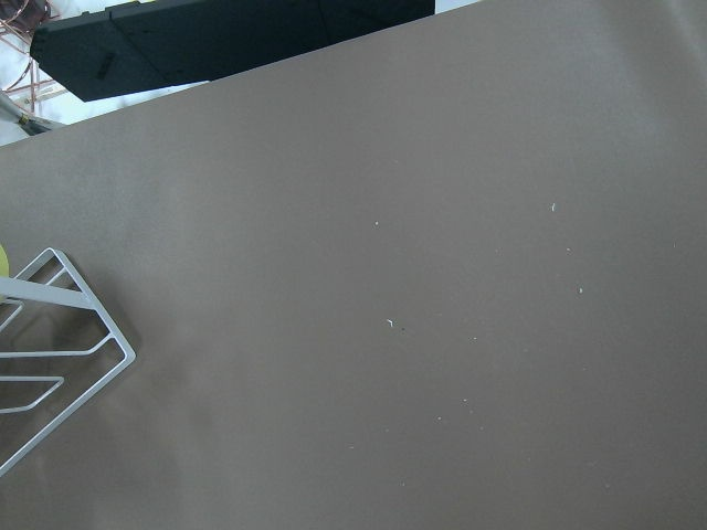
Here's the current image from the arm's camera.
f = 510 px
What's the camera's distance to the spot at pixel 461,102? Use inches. about 17.8 inches
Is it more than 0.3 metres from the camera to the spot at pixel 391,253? yes
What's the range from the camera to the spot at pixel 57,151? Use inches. about 19.5 inches
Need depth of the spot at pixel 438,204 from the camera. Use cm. about 43.8 centimetres
